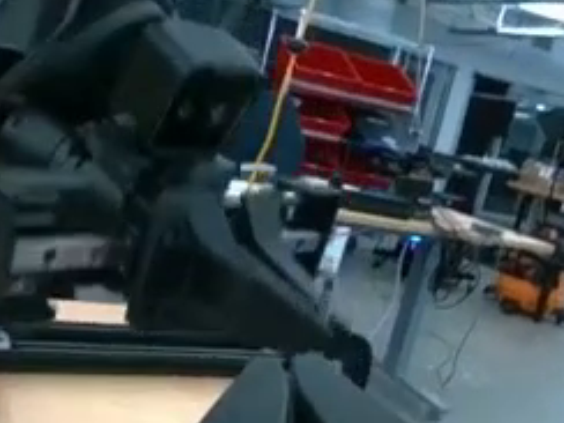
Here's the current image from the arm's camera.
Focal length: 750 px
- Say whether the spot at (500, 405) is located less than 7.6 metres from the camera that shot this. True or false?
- true
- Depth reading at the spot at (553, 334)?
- 4.77 metres
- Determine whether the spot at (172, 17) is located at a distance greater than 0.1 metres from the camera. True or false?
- true
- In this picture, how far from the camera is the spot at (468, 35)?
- 5.63 metres
